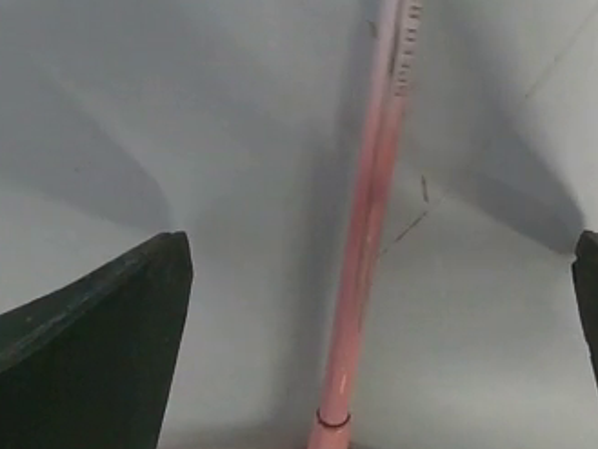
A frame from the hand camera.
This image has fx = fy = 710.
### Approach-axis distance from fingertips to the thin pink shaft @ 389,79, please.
0.6 in

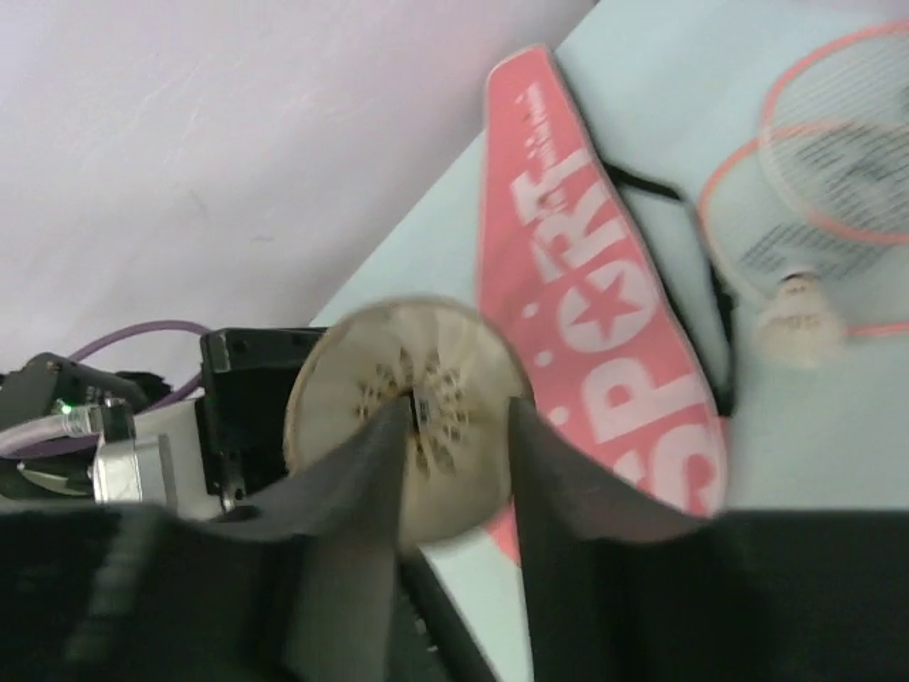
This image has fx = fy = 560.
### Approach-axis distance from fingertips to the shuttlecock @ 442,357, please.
0.6 in

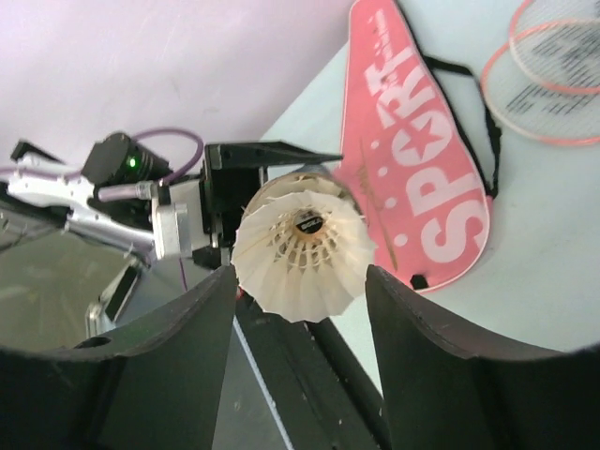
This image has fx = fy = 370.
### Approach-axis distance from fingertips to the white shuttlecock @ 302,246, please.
1.3 in

